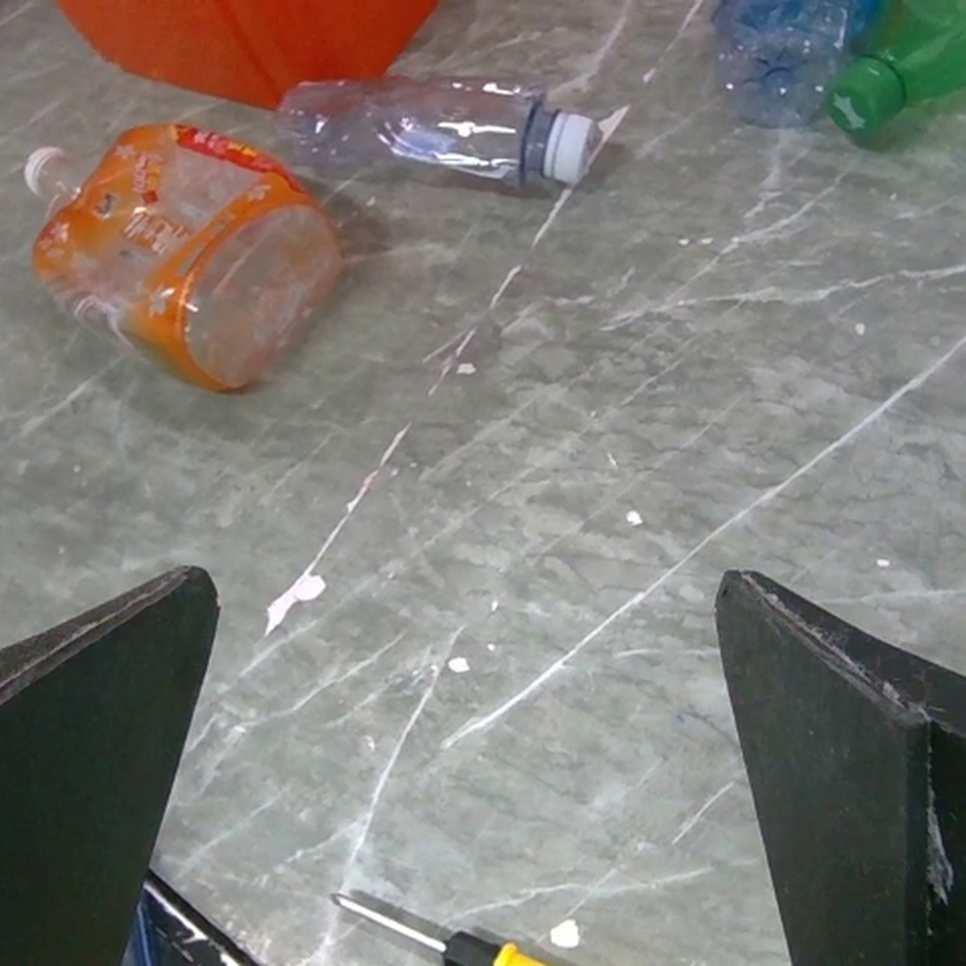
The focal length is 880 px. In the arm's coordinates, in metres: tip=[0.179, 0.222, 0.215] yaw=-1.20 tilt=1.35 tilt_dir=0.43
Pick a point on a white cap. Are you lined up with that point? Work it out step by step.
White cap: at (574, 129)
Going straight down, the gripper lands at: (622, 769)
Offset right in the image ~ 0.001 m
Offset up in the image ~ 0.288 m
Image right, in the arm's axes = (cos(yaw), sin(yaw)) = (cos(-1.20), sin(-1.20)) = (0.362, -0.932)
Image up, in the arm's axes = (-sin(yaw), cos(yaw)) = (0.932, 0.362)
Move = offset right * image right + offset up * image up = 0.001 * (0.362, -0.932) + 0.288 * (0.932, 0.362) = (0.269, 0.103) m
New position = tip + move = (0.179, 0.222) + (0.269, 0.103) = (0.448, 0.325) m
Length of the move = sqrt(0.269**2 + 0.103**2) = 0.288 m
Lined up (within 0.02 m)? 0.288 >= 0.02, so no
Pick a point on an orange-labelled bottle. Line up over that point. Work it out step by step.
Orange-labelled bottle: at (184, 250)
Going straight down, the gripper lands at: (622, 769)
Offset right in the image ~ -0.177 m
Offset up in the image ~ 0.223 m
Image right, in the arm's axes = (cos(yaw), sin(yaw)) = (cos(-1.20), sin(-1.20)) = (0.362, -0.932)
Image up, in the arm's axes = (-sin(yaw), cos(yaw)) = (0.932, 0.362)
Move = offset right * image right + offset up * image up = -0.177 * (0.362, -0.932) + 0.223 * (0.932, 0.362) = (0.144, 0.246) m
New position = tip + move = (0.179, 0.222) + (0.144, 0.246) = (0.323, 0.468) m
Length of the move = sqrt(0.144**2 + 0.246**2) = 0.285 m
Lined up before moving (within 0.02 m)? 0.285 >= 0.02, so no
